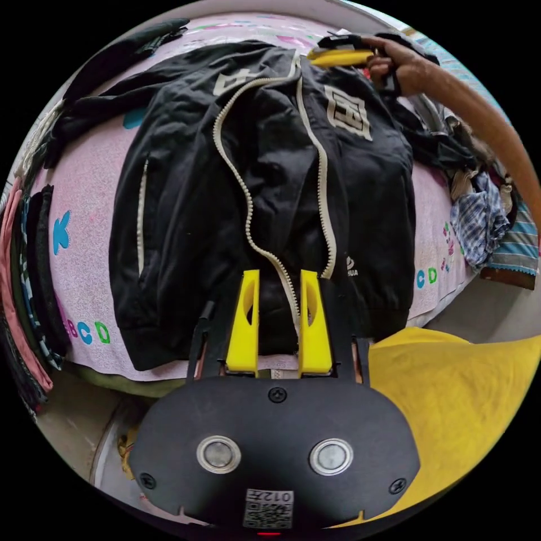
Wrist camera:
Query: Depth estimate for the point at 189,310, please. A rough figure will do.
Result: Around 7 in.
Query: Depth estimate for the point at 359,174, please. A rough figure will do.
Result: Around 7 in.
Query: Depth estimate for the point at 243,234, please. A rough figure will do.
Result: Around 7 in.
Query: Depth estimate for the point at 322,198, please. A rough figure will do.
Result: Around 6 in.
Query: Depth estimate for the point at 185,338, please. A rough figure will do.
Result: Around 7 in.
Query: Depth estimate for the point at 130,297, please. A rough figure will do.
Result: Around 6 in.
